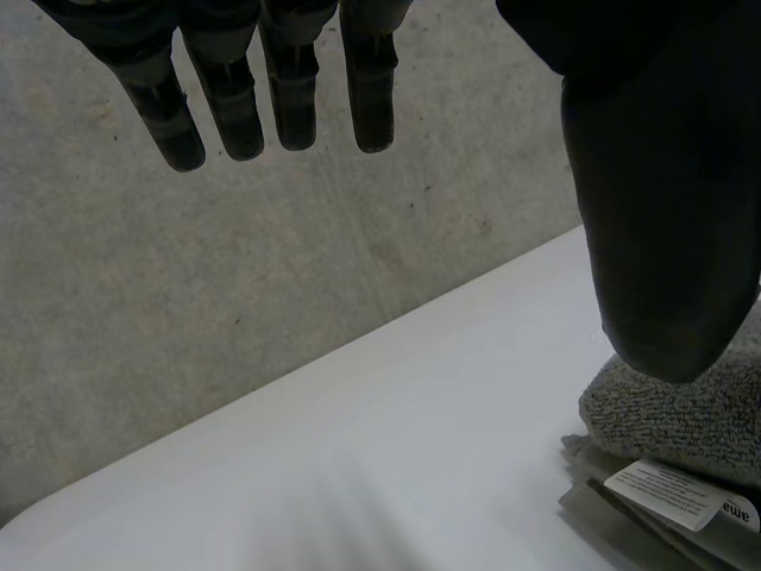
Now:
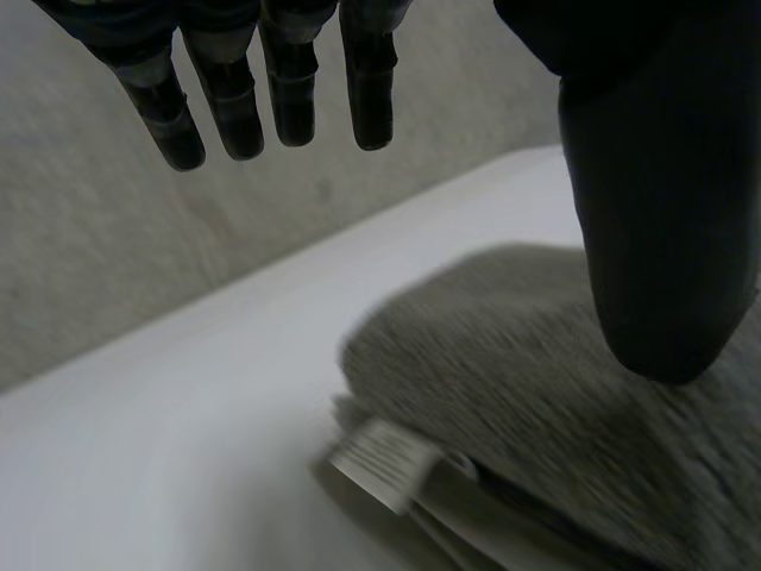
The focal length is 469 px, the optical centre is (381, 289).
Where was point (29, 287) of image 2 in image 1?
[247, 317]
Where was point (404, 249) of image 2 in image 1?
[575, 286]
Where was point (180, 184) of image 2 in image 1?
[363, 228]
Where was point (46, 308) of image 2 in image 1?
[259, 335]
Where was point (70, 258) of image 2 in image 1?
[277, 293]
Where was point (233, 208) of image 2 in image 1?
[405, 247]
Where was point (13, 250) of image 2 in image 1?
[238, 286]
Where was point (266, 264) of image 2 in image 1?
[433, 298]
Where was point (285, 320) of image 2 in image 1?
[470, 354]
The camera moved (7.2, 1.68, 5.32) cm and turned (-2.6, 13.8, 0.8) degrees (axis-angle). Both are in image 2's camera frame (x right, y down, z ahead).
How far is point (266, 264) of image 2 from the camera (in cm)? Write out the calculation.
Match in image 1: (433, 298)
Lens distortion: small
Without the rotation = (433, 298) rotated by (2.6, -13.8, -0.8) degrees = (319, 277)
Disparity in x = 319 - 266 = 53 px
Pixels from centre = 319 - 381 = -62 px
Depth = (focal length · move right - pixels from centre · move ahead) / disparity = (469 · 7.2 - (-62) · 5.32) / 53 = (3376.8 - (-329.84)) / 53 = 3706.64 / 53 = 69.9 cm
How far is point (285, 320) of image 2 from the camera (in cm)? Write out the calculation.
Match in image 1: (470, 354)
Lens distortion: small
Without the rotation = (470, 354) rotated by (2.6, -13.8, -0.8) degrees = (357, 331)
Disparity in x = 357 - 285 = 72 px
Pixels from centre = 357 - 381 = -24 px
Depth = (focal length · move right - pixels from centre · move ahead) / disparity = (469 · 7.2 - (-24) · 5.32) / 72 = (3376.8 - (-127.68)) / 72 = 3504.48 / 72 = 48.7 cm
